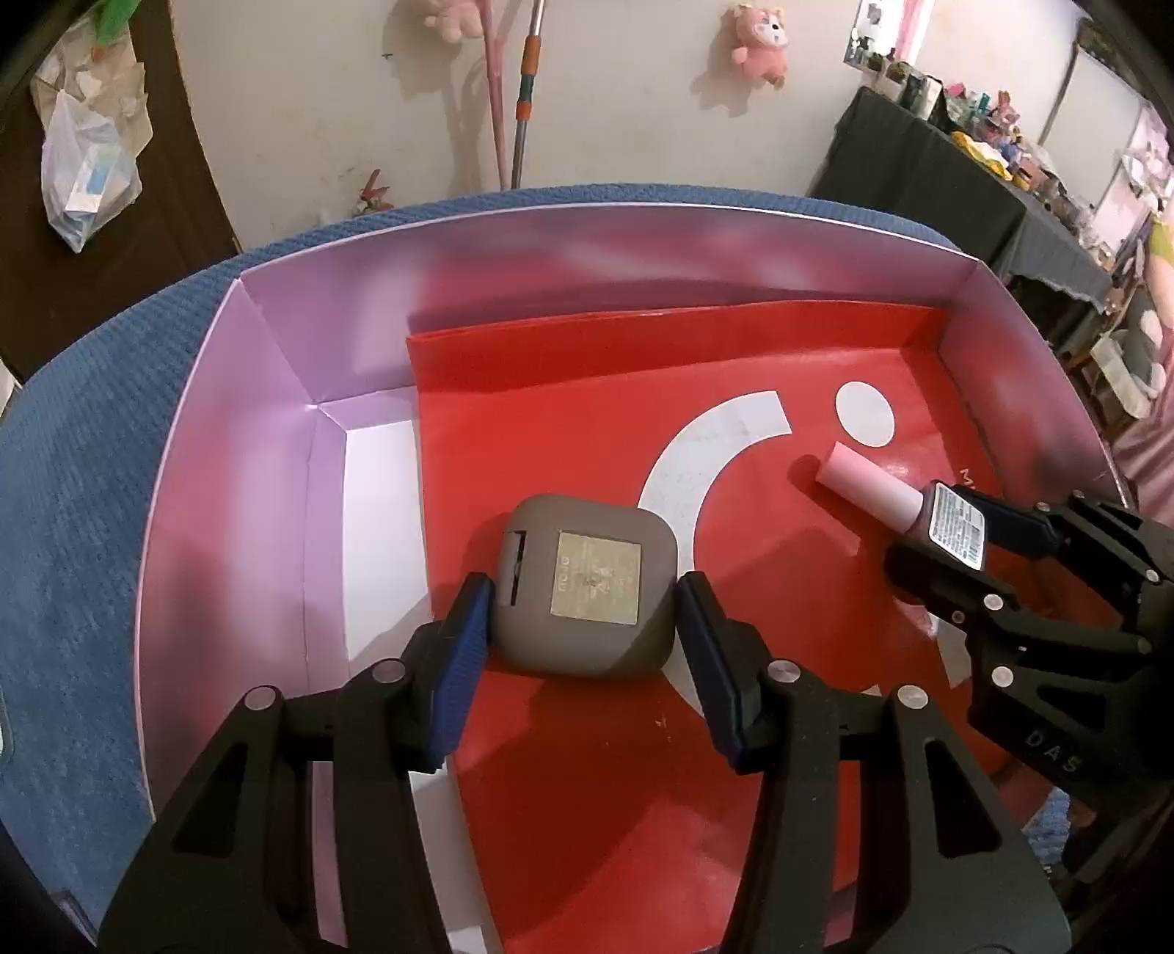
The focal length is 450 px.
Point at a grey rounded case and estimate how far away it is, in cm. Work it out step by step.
Position in the image: (580, 584)
Edges: (497, 579), (672, 593)
Size in the image = sqrt((672 - 497)**2 + (593 - 579)**2) = 176 px
True size ~ 4.4 cm
Depth = focal length * true size / size in the image = 450 * 4.4 / 176 = 11.3 cm
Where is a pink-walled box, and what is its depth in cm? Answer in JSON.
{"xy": [279, 412], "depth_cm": 12.7}
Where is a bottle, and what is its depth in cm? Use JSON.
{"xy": [918, 507], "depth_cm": 13.0}
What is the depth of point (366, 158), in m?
0.858
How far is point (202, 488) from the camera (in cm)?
8.1
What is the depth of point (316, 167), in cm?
82.4
